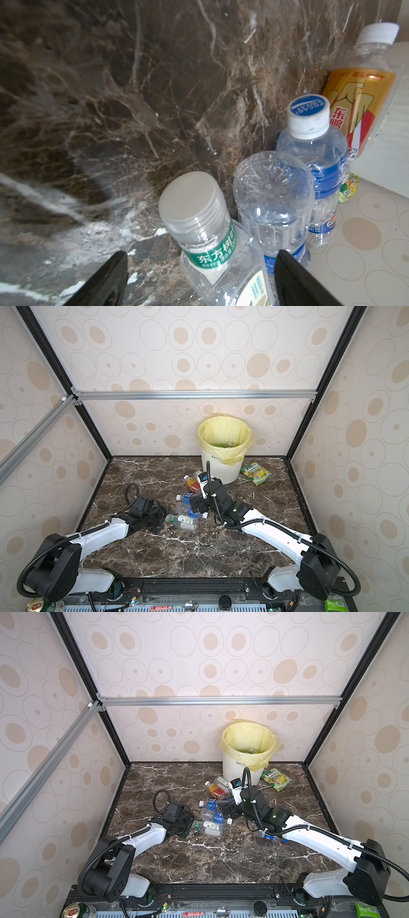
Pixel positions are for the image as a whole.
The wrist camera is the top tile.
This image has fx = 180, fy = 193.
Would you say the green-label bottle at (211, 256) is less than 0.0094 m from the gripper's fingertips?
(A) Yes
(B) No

B

